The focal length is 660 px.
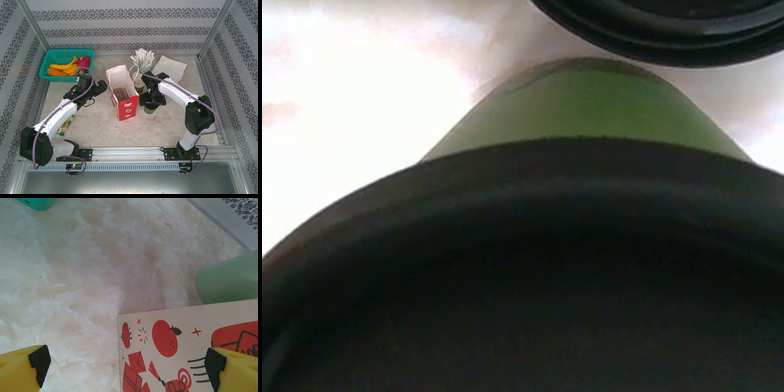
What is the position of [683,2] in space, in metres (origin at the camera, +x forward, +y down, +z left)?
(0.119, -0.035, -0.029)

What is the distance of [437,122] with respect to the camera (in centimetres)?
16.6

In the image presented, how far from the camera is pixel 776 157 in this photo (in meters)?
0.16

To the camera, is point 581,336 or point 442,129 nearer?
point 581,336

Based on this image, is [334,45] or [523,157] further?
[334,45]

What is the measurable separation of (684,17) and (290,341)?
8.6 cm

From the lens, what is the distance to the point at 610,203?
0.183 ft

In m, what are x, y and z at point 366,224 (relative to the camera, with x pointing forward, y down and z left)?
(0.059, 0.003, 0.014)

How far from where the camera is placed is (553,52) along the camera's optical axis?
155 mm

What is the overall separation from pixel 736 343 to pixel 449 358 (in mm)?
23

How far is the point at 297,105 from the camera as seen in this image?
6.66 inches

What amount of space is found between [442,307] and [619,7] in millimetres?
76

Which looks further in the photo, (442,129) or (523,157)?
(442,129)

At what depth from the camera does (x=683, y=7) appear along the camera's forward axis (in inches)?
4.66

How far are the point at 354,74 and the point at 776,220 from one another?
0.13m

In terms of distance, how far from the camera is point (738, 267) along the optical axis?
5.8cm

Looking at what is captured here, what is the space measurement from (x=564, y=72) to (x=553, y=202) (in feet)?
0.30

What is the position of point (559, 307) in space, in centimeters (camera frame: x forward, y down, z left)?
(5.3, 0.9, -0.3)

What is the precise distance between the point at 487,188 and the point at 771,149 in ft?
0.40

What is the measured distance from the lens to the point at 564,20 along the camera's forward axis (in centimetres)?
11.5

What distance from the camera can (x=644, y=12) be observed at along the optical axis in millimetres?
116
